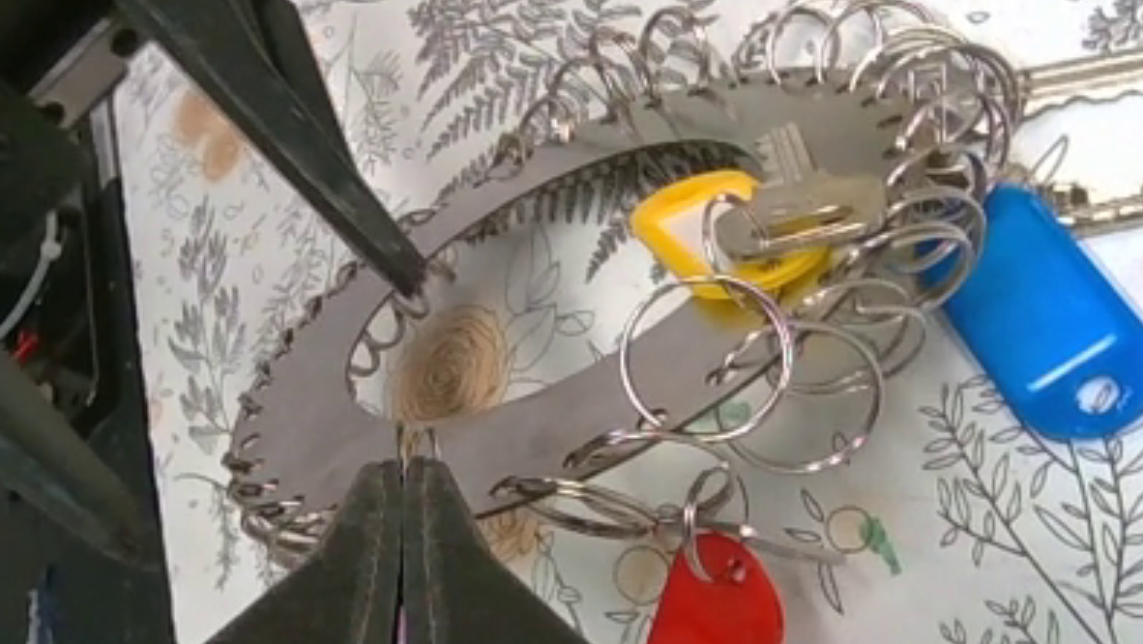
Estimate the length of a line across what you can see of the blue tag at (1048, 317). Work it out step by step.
Actual span ≈ 2.2 cm
Edge pixels: (983, 369), (1104, 274)
Span in the image = sqrt((1104 - 983)^2 + (369 - 274)^2) = 154 px
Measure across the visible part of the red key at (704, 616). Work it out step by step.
Actual span ≈ 2.0 cm
Edge pixels: (662, 602), (779, 643)
Span in the image = sqrt((779 - 662)^2 + (643 - 602)^2) = 124 px
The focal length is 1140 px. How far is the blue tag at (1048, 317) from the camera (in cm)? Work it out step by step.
Depth = focal length * actual span / span in the image = 1140 * 2.2 / 154 = 16.3 cm
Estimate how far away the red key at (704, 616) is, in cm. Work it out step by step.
Depth = focal length * actual span / span in the image = 1140 * 2.0 / 124 = 18.4 cm
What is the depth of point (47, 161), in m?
0.210
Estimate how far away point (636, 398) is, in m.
0.159
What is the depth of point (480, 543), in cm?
11.2
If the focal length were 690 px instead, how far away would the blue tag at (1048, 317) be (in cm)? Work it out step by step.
Depth = focal length * actual span / span in the image = 690 * 2.2 / 154 = 9.9 cm
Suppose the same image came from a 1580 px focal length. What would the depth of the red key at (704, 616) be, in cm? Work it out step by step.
Depth = focal length * actual span / span in the image = 1580 * 2.0 / 124 = 25.5 cm
